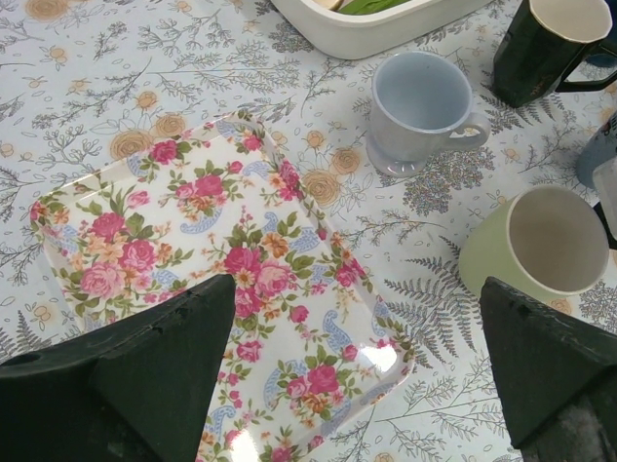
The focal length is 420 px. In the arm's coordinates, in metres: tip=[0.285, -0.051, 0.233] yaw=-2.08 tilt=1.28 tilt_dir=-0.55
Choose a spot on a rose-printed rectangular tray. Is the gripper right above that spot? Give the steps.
Rose-printed rectangular tray: pixel (189, 258)
Going straight down, the gripper lands at: (326, 358)
Error right in the image: about -0.122 m
Error up in the image: about 0.081 m
Image right, in the arm's axes = (cos(yaw), sin(yaw)) = (cos(-2.08), sin(-2.08)) = (-0.487, -0.873)
Image up, in the arm's axes = (-sin(yaw), cos(yaw)) = (0.873, -0.487)
Move = error right * image right + error up * image up = -0.122 * (-0.487, -0.873) + 0.081 * (0.873, -0.487) = (0.130, 0.067) m
Target = tip + move = (0.285, -0.051) + (0.130, 0.067) = (0.415, 0.016) m
Distance to move = sqrt(0.130^2 + 0.067^2) = 0.146 m
Lined up (within 0.02 m)? 0.146 >= 0.02, so no
